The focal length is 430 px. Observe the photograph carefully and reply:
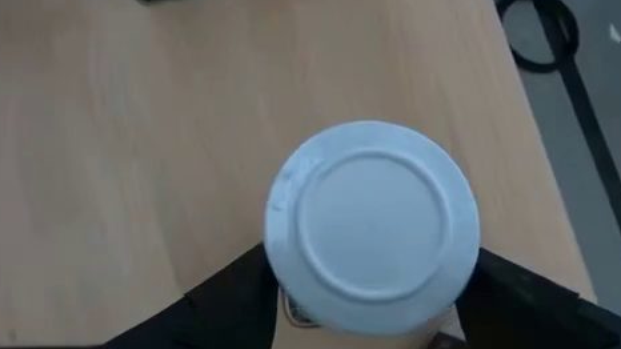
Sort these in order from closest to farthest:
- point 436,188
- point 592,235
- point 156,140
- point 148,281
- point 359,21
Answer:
point 436,188, point 156,140, point 359,21, point 148,281, point 592,235

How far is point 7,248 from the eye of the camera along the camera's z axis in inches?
11.95

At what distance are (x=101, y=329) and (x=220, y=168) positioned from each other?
191 millimetres

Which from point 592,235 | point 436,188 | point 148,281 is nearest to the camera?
point 436,188

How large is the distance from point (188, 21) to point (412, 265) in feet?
0.55

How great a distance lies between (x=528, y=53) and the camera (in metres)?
1.29

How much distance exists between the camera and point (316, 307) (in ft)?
0.27

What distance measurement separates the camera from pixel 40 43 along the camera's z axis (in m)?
0.33

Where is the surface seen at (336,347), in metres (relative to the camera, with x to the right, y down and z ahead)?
(0.012, 0.077, 0.190)

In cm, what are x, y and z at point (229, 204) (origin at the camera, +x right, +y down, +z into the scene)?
(-3.6, 1.3, 19.2)

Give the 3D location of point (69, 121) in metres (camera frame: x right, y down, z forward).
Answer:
(-0.179, -0.039, 0.326)

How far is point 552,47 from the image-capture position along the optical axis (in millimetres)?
1315

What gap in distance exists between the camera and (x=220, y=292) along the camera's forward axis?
75 millimetres

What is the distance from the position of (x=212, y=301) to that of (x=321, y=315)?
22 millimetres

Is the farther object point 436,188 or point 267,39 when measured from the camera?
point 267,39

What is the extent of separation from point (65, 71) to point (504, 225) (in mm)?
323

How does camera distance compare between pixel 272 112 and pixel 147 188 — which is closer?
pixel 272 112

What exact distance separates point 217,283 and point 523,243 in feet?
0.61

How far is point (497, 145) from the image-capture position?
221 millimetres

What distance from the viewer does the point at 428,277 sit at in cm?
8.2

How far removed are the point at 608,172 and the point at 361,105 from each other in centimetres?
138.5

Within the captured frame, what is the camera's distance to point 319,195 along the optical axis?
0.09m

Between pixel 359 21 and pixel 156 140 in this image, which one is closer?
pixel 156 140
